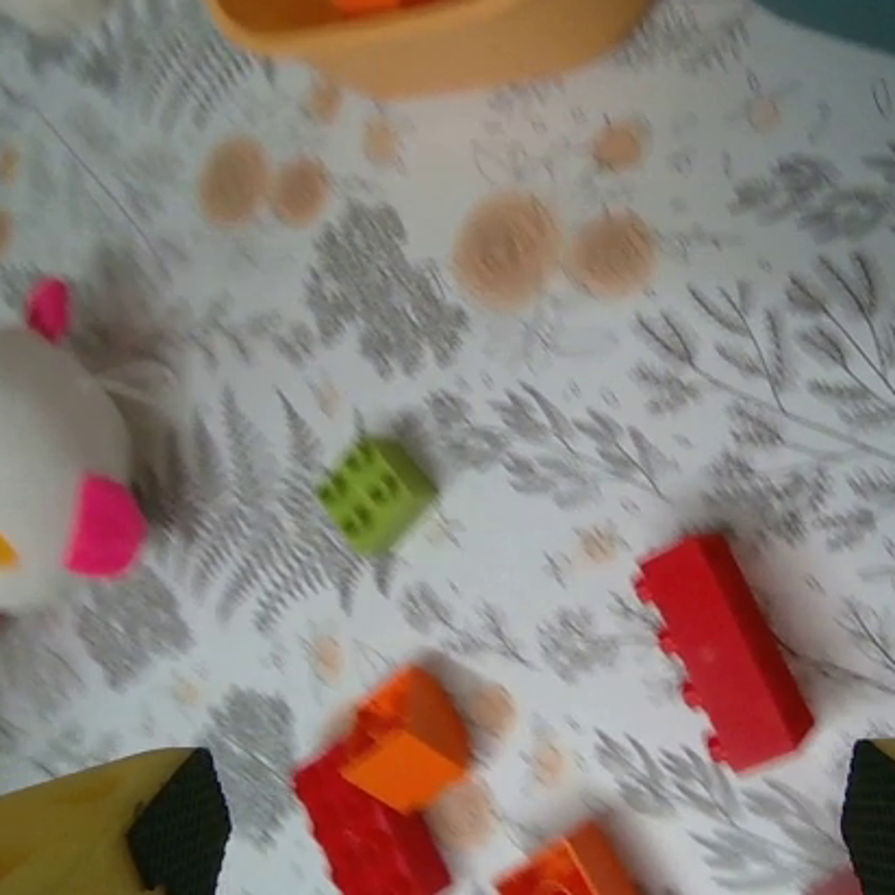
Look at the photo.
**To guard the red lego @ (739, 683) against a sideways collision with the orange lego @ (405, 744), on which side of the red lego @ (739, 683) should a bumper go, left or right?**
Left.

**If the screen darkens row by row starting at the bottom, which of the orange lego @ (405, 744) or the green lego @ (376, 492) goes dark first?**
The orange lego.

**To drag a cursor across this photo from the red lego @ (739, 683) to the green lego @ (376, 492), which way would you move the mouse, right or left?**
Left.

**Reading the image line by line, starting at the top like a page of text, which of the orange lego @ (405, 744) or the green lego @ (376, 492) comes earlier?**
The green lego.

